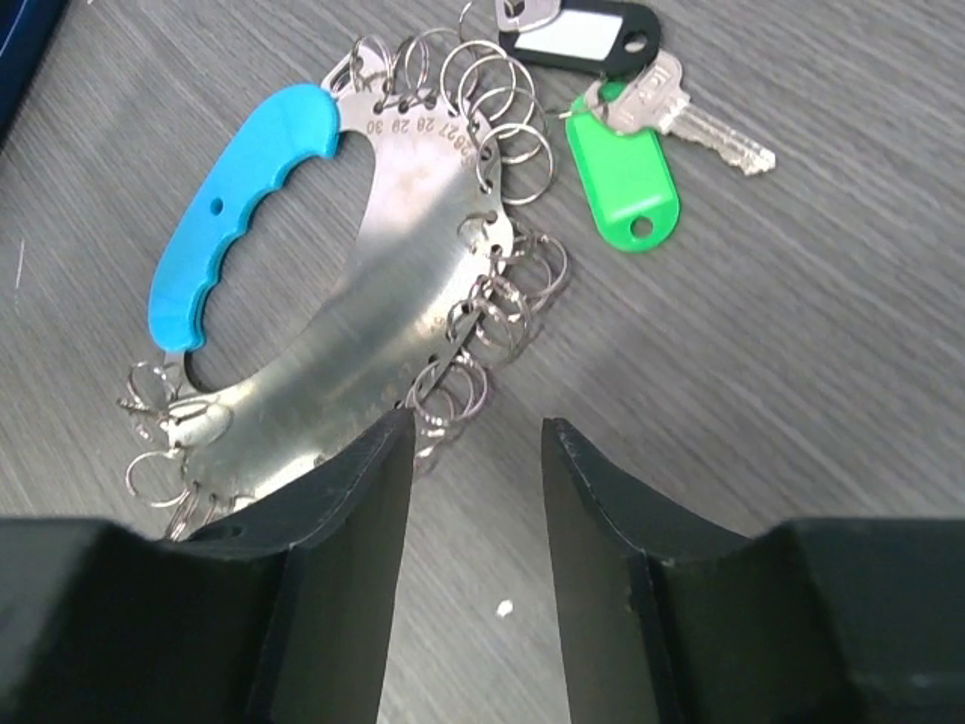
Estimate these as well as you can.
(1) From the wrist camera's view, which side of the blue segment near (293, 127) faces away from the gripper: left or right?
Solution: left
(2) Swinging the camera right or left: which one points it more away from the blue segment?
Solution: right
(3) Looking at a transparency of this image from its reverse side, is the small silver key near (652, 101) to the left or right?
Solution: left
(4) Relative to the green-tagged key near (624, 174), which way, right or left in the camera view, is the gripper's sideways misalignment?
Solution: left
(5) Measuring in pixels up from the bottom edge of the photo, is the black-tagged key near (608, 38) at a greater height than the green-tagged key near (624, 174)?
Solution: yes
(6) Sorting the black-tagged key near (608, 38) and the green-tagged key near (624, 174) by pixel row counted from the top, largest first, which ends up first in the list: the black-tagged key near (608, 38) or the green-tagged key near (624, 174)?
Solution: the green-tagged key
